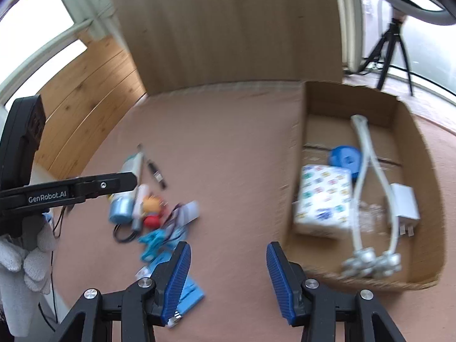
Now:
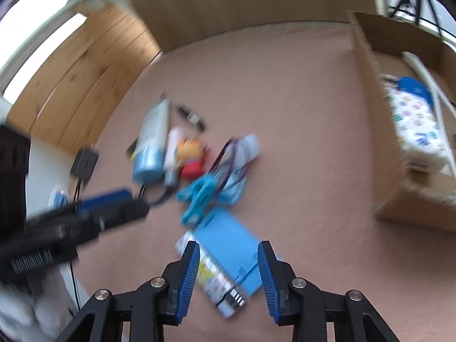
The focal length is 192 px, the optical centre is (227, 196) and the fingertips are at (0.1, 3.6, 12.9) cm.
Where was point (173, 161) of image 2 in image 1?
[139, 211]
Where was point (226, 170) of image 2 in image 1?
[172, 227]
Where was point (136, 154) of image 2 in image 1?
[113, 200]
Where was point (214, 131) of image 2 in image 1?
[171, 190]
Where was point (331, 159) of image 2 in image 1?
[250, 224]
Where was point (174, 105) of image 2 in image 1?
[146, 160]
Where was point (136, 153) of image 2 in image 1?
[113, 199]
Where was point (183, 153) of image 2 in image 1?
[146, 207]
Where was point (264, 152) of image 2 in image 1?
[202, 214]
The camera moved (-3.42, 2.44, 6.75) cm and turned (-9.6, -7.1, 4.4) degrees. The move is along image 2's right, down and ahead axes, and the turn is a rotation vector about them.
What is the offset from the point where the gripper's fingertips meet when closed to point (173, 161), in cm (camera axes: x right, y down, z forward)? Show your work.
Same point in image 1: (139, 211)
Lens distortion: too large to triangulate
Depth ≈ 19.4 cm
Right of the camera ≈ -5.7 cm
Down from the camera ≈ -3.7 cm
From the fingertips = (right, down, depth) - fingertips = (-5.7, -3.7, 19.4) - (0.1, 3.6, 12.9) = (-5.8, -7.3, 6.5) cm
If I closed now, would that point be between the fingertips? no
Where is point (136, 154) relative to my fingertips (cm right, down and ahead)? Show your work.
Same point in image 1: (113, 200)
Lens distortion: too large to triangulate
Depth ≈ 20.7 cm
Right of the camera ≈ -10.9 cm
Down from the camera ≈ -4.9 cm
From the fingertips = (right, down, depth) - fingertips = (-10.9, -4.9, 20.7) - (0.1, 3.6, 12.9) = (-11.0, -8.5, 7.8) cm
If I closed now, would that point be between the fingertips? no
